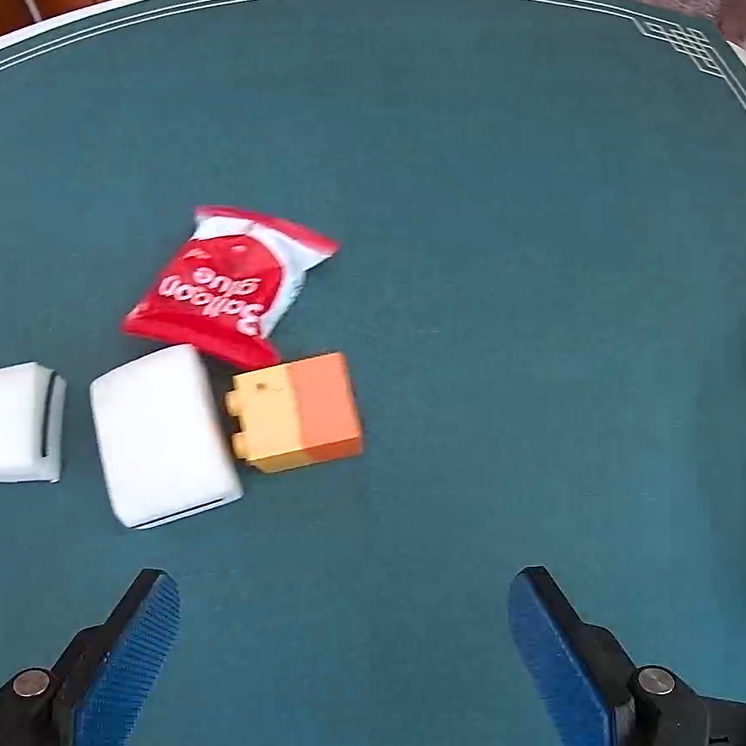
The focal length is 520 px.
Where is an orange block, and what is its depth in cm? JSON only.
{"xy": [298, 414], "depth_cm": 17.6}
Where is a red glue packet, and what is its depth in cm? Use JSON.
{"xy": [227, 287], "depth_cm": 19.5}
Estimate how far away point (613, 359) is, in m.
0.210
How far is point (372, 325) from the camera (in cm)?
21.5
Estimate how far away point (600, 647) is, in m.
0.079
